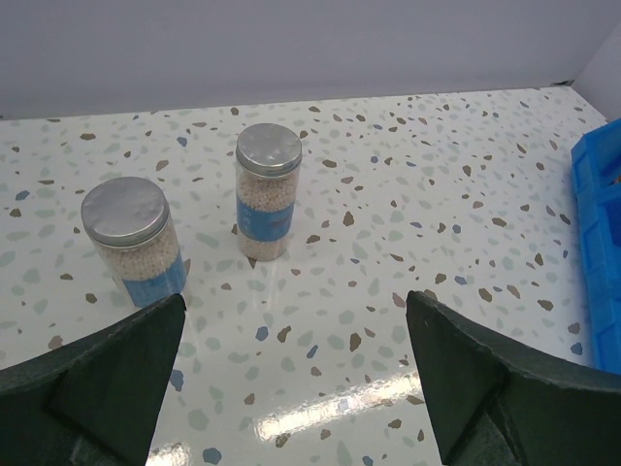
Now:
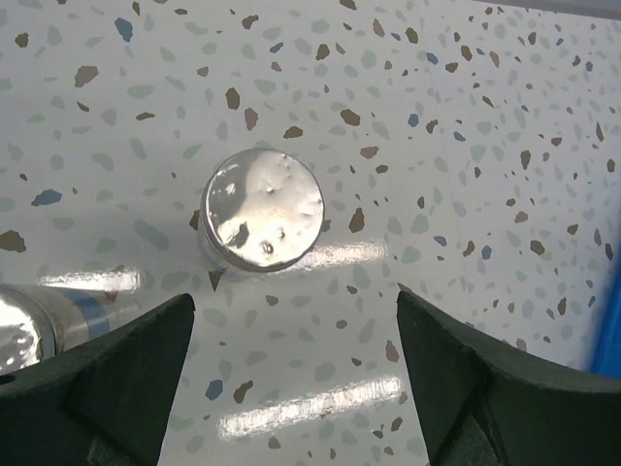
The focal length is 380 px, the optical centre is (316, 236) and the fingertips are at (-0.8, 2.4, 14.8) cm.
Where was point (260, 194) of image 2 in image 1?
[265, 139]
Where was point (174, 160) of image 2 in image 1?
[217, 199]
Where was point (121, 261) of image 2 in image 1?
[188, 257]
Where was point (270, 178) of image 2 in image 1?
[269, 133]
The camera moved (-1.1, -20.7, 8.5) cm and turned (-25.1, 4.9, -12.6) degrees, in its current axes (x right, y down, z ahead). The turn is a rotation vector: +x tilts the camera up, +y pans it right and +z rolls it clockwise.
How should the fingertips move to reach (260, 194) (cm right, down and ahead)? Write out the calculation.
In image 1: (265, 139)
Lens distortion: small
With the camera's turn undone = (265, 139) rotated by (25.1, -4.9, 12.6) degrees = (264, -95)
Shift in y = -95 - 194 = -289 px
Pixels from centre = -95 - 236 = -331 px
Depth = (focal length × move down - pixels from centre × move ahead) / shift = (380 × (-20.7) - (-331) × 8.5) / (-289) = (-7866 - (-2813.5)) / (-289) = -5052.5 / (-289) = 17.5 cm
Right of the camera = (x - centre x) × depth / focal length = (260 - 316) × 17.5 / 380 = -2.6 cm
Down from the camera = (y - centre y) × depth / focal length = (194 - 236) × 17.5 / 380 = -1.9 cm
From the fingertips = (right, down, depth) - fingertips = (-2.6, -1.9, 17.5) - (-0.8, 2.4, 14.8) = (-1.8, -4.3, 2.7) cm
Between the fingers? no
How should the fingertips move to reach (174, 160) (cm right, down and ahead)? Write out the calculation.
In image 1: (217, 199)
Lens distortion: small
With the camera's turn undone = (217, 199) rotated by (25.1, -4.9, 12.6) degrees = (194, -23)
Shift in y = -23 - 160 = -183 px
Pixels from centre = -23 - 236 = -259 px
Depth = (focal length × move down - pixels from centre × move ahead) / shift = (380 × (-20.7) - (-259) × 8.5) / (-183) = (-7866 - (-2201.5)) / (-183) = -5664.5 / (-183) = 31.0 cm
Right of the camera = (x - centre x) × depth / focal length = (174 - 316) × 31.0 / 380 = -11.6 cm
Down from the camera = (y - centre y) × depth / focal length = (160 - 236) × 31.0 / 380 = -6.2 cm
From the fingertips = (right, down, depth) - fingertips = (-11.6, -6.2, 31.0) - (-0.8, 2.4, 14.8) = (-10.8, -8.6, 16.2) cm
Between the fingers? no
